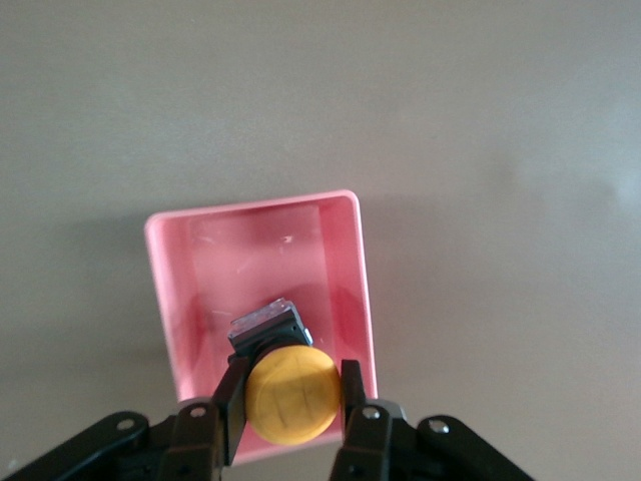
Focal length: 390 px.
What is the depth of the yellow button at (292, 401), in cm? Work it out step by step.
Physical span ≈ 3.7 cm
Edges: (292, 346), (292, 444)
Apparent span = 444 − 346 = 98 px
Distance = focal length × physical span ÷ apparent span = 390 × 3.7 ÷ 98 = 14.7 cm
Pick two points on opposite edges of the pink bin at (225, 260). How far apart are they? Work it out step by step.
Physical span ≈ 10.9 cm
Edges: (161, 313), (367, 292)
Apparent span = √((367 − 161)² + (313 − 292)²) = 207 px
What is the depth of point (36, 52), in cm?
22.8
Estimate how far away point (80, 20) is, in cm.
23.0
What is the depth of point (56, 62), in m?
0.231
